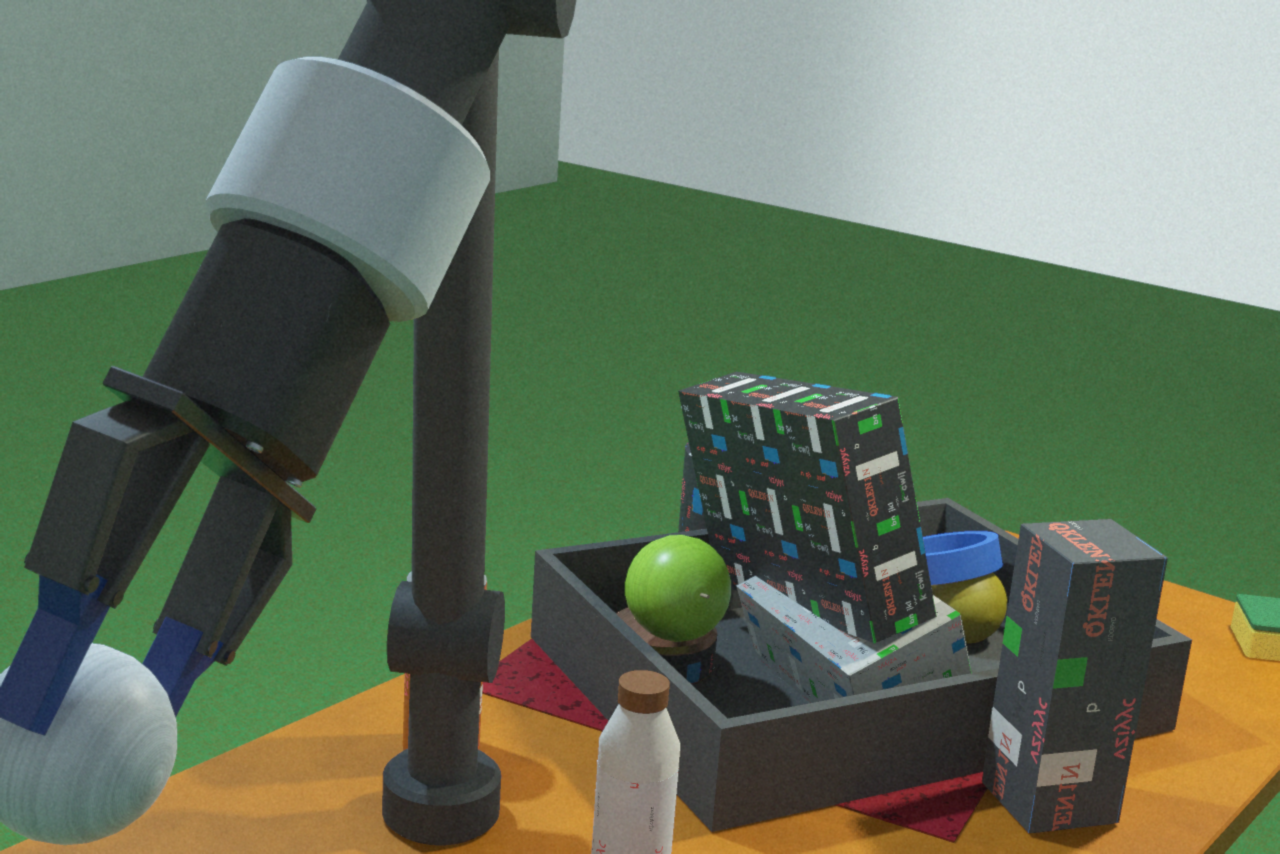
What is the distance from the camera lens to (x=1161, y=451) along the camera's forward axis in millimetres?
3989

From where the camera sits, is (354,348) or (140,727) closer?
(140,727)

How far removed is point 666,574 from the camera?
1.188 meters

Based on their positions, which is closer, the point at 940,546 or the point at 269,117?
the point at 269,117

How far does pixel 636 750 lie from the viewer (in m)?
0.969

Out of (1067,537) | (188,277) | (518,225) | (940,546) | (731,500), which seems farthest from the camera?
(518,225)

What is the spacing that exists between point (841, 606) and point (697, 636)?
0.108m

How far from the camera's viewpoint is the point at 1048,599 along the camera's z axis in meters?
1.061

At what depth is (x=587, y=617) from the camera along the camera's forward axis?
3.997 ft

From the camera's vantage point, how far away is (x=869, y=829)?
108.9 centimetres

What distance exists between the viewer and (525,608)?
2902mm

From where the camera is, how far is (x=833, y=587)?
1.185 meters

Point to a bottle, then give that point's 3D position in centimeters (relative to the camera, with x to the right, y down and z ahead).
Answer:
(637, 770), at (-0.1, 20.1, 97.0)

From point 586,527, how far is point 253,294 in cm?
281.2

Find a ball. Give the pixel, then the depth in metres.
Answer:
[90,755], 0.448 metres

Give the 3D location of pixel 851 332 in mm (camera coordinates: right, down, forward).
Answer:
(620, -277, 4855)

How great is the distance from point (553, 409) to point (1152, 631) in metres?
2.961

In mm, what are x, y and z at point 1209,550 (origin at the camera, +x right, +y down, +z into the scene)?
(1167, 253, 3391)
